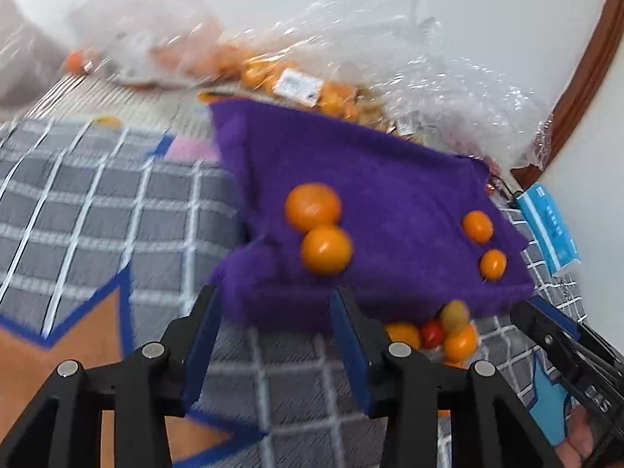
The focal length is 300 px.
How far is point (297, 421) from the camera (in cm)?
13.9
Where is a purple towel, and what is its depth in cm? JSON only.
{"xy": [405, 195], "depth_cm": 30.9}
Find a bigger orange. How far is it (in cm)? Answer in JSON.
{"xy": [311, 204], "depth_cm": 21.2}
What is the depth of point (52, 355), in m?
0.118
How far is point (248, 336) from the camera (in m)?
0.168
